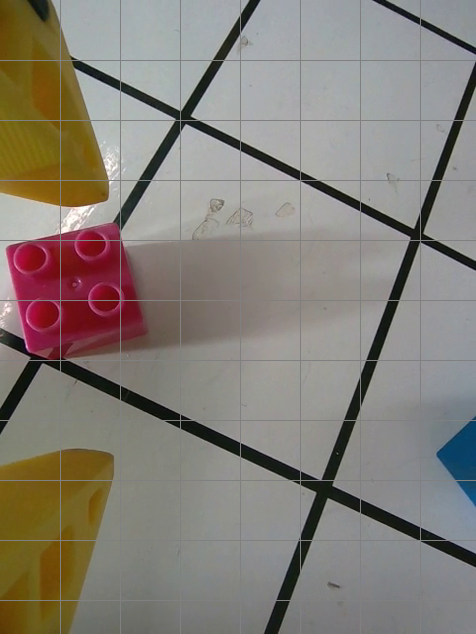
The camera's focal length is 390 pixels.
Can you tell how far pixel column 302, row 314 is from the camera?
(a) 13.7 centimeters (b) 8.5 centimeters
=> a
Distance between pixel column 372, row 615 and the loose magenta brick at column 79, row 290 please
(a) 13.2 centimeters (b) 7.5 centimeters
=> a
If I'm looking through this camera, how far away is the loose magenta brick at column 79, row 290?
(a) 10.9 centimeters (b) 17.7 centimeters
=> a
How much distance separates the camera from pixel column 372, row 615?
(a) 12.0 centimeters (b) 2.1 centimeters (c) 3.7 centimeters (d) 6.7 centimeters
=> a
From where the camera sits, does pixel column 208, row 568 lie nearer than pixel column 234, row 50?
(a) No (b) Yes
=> b
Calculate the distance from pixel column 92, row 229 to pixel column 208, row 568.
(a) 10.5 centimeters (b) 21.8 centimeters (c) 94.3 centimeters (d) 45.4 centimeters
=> a
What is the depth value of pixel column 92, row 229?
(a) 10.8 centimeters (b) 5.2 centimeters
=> a
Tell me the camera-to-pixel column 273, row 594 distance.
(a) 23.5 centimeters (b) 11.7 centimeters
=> b
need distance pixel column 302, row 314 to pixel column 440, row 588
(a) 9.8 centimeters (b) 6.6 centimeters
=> a
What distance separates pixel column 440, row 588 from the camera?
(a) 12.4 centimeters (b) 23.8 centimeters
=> a
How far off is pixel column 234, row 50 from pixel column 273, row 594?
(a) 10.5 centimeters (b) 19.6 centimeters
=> b
